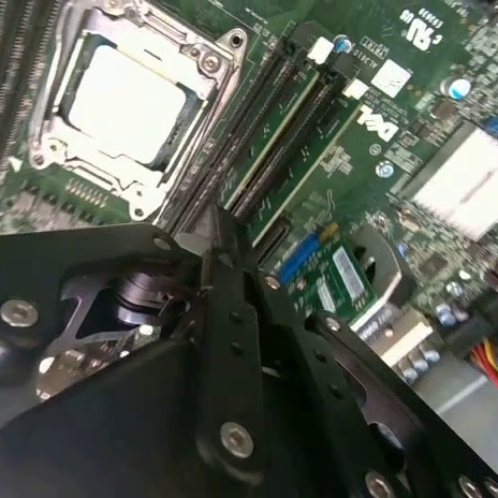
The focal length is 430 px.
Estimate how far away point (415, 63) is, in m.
0.182
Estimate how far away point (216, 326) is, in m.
0.091
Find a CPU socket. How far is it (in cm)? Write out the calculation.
Position in the image: (138, 86)
Edge pixels: (44, 84), (209, 130)
Span in the image = sqrt((209 - 44)**2 + (130 - 84)**2) = 171 px
Actual span ~ 7.8 cm
Depth = focal length * actual span / span in the image = 430 * 7.8 / 171 = 19.6 cm
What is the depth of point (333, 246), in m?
0.205
